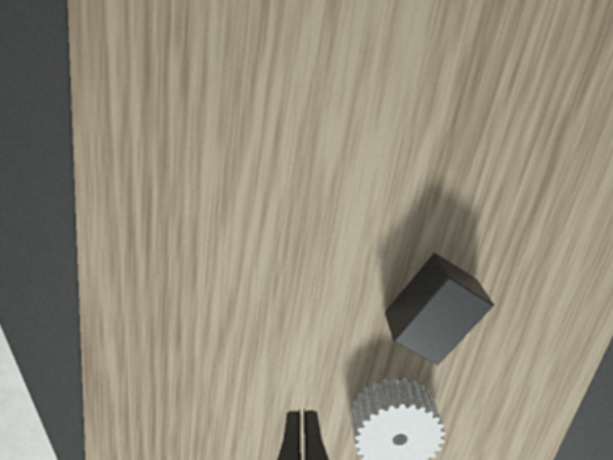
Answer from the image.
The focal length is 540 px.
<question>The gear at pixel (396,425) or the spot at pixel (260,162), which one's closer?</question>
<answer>the spot at pixel (260,162)</answer>
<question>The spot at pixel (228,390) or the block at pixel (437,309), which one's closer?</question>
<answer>the block at pixel (437,309)</answer>
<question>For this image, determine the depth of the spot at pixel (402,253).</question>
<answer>25.5 cm</answer>
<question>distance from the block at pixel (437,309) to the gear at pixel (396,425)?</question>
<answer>7.3 cm</answer>
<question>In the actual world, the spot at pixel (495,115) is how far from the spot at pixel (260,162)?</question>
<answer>10.1 cm</answer>
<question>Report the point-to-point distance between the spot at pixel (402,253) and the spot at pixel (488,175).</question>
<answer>5.2 cm</answer>
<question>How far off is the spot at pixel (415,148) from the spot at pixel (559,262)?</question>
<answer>9.4 cm</answer>
